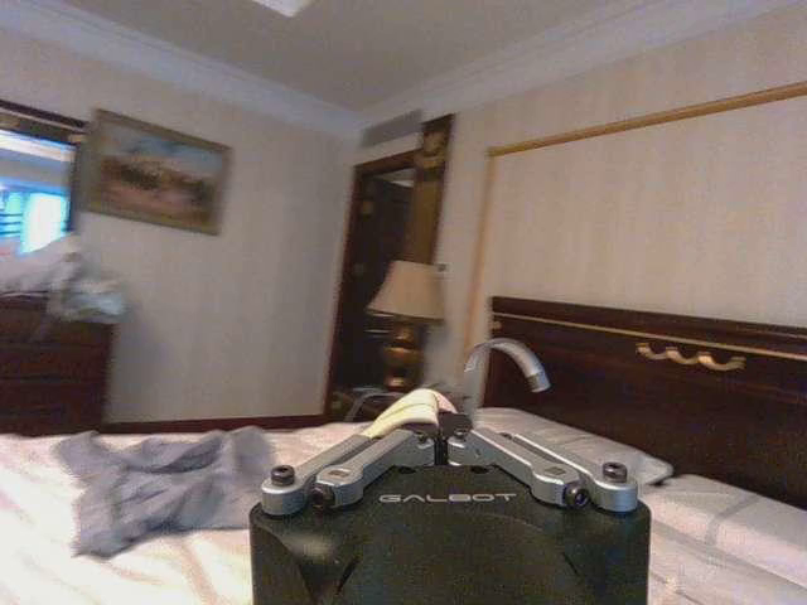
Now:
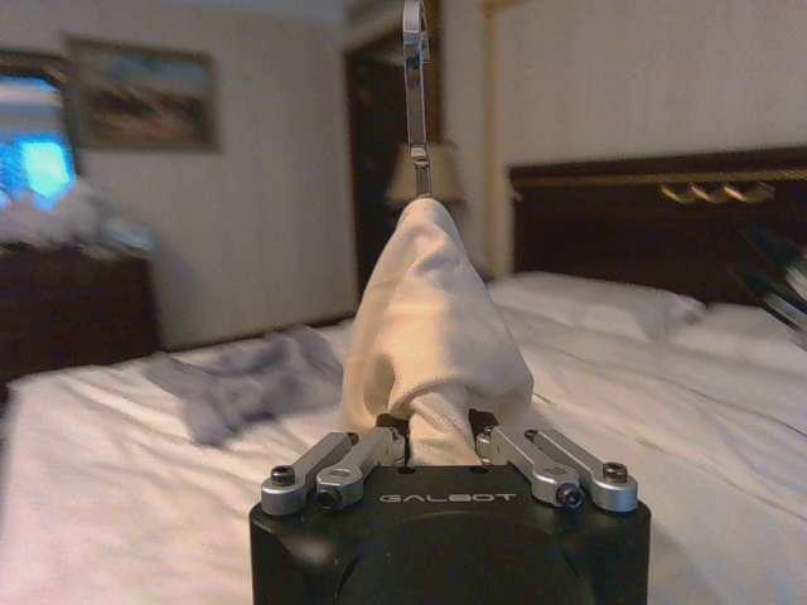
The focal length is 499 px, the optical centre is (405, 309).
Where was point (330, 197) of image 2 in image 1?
[316, 296]
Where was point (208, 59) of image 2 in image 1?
[227, 152]
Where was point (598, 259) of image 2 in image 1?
[569, 403]
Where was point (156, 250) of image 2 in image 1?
[125, 319]
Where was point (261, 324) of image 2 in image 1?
[217, 413]
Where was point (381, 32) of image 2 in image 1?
[395, 154]
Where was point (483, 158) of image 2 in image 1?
[469, 285]
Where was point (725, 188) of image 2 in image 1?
[698, 353]
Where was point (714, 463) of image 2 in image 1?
out of view
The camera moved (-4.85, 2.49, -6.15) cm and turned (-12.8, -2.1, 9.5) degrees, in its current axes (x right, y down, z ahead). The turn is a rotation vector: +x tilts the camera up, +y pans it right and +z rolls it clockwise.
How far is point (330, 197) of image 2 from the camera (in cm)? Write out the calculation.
In image 1: (316, 296)
Lens distortion: small
With the camera's turn undone = (316, 296) rotated by (12.8, 2.1, -9.5) degrees = (322, 197)
Shift in x = 322 − 330 = -8 px, too small to triangulate
Depth by eye ≈ 388.3 cm
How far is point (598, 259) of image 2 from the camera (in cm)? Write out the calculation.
In image 1: (569, 403)
Lens distortion: small
With the camera's turn undone = (569, 403) rotated by (12.8, 2.1, -9.5) degrees = (592, 262)
Shift in x = 592 − 598 = -6 px, too small to triangulate
Depth by eye ≈ 218.5 cm
